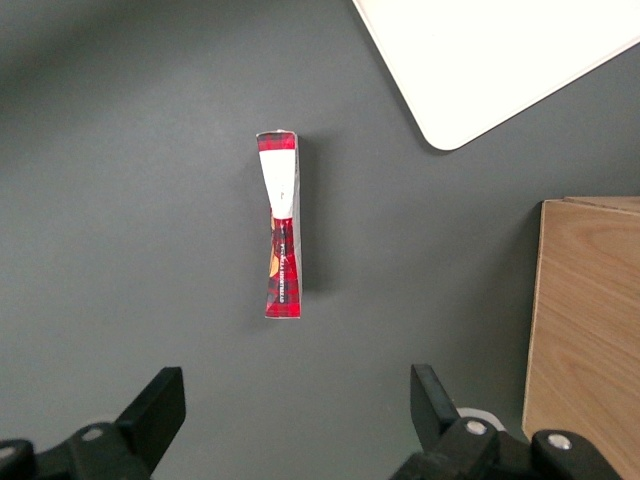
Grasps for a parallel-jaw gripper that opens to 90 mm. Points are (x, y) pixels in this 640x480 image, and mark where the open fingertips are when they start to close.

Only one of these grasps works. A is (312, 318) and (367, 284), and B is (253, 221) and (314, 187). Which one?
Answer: B

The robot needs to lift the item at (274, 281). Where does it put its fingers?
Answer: [[263, 227], [303, 227]]

